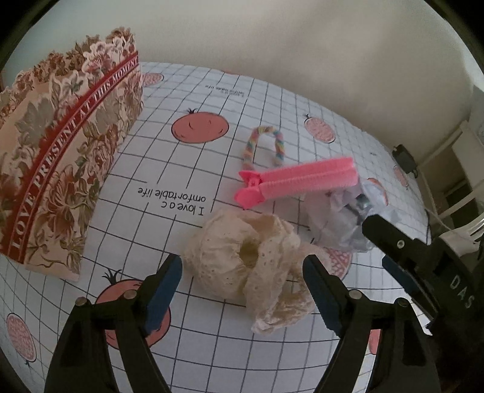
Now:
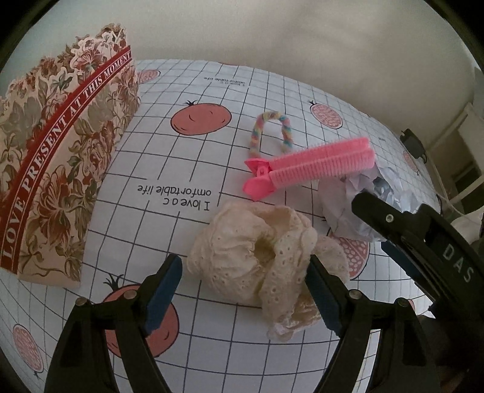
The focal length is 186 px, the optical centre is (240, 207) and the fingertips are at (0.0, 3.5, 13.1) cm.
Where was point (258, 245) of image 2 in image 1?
[245, 248]
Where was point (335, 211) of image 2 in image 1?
[318, 222]
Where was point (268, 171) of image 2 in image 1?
[259, 183]
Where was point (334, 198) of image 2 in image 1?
[319, 211]
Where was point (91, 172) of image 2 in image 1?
[95, 172]
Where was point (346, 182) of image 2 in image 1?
[331, 197]
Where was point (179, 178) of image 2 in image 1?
[177, 183]
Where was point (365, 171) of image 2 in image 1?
[349, 188]
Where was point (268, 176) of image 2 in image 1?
[258, 187]
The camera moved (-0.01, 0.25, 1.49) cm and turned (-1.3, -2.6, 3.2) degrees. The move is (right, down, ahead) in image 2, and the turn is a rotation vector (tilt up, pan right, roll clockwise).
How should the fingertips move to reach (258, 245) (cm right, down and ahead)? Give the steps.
In image 1: (245, 248)
Lens distortion: small
Without the rotation = (245, 248) rotated by (1.3, 2.6, -3.2) degrees = (256, 243)
Disparity in x = 256 - 258 = -2 px, too small to triangulate
Depth by eye ~ 11.1 cm
Right of the camera = (x - centre x) * depth / focal length = (258 - 240) * 11.1 / 186 = 1.1 cm
Down from the camera = (y - centre y) * depth / focal length = (245 - 207) * 11.1 / 186 = 2.3 cm
From the fingertips = (right, down, depth) - fingertips = (1.1, 2.3, 11.1) - (0.0, 3.5, 13.1) = (1.1, -1.2, -2.0) cm
Between the fingers? maybe
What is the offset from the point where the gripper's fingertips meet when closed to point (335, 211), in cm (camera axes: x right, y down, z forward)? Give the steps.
In image 1: (318, 222)
Lens distortion: small
Without the rotation = (318, 222) rotated by (1.3, 2.6, -3.2) degrees = (329, 213)
Disparity in x = 329 - 335 = -6 px, too small to triangulate
Depth by eye ~ 13.7 cm
Right of the camera ~ 7.7 cm
Down from the camera ~ 0.3 cm
From the fingertips = (right, down, depth) - fingertips = (7.7, 0.3, 13.7) - (0.0, 3.5, 13.1) = (7.7, -3.2, 0.6) cm
Between the fingers? no
